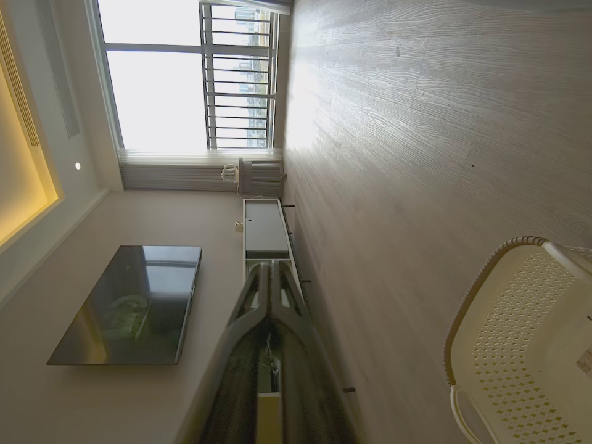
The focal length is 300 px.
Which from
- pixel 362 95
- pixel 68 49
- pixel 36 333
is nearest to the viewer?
pixel 362 95

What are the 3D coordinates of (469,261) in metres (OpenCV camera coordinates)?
(0.387, 0.088, 0.719)

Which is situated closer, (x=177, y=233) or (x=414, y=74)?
(x=414, y=74)

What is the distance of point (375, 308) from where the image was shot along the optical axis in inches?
48.78

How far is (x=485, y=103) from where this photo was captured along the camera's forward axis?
662 mm

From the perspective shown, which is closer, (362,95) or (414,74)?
(414,74)

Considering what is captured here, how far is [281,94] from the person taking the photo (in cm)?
363.5

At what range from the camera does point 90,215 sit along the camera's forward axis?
10.930ft

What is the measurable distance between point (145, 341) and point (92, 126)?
309.4 centimetres

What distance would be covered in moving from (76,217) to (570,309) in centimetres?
407.9

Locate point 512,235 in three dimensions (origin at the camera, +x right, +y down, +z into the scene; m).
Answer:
(0.402, 0.026, 0.603)

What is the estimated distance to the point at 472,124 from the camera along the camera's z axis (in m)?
0.701

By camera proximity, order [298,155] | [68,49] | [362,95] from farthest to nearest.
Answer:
[68,49]
[298,155]
[362,95]

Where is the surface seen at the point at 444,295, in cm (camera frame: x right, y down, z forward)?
(37.5, 18.8, 81.1)

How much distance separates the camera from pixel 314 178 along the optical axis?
223.0cm

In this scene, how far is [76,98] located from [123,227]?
5.973ft

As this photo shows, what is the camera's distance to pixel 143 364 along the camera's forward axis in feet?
5.624

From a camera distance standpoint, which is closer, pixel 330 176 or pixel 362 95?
pixel 362 95

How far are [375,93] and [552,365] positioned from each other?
1.000 m

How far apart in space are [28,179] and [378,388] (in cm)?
353.6

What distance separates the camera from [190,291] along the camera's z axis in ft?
7.329

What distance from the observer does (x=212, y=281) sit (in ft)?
8.007

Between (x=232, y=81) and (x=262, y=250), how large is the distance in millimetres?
2548
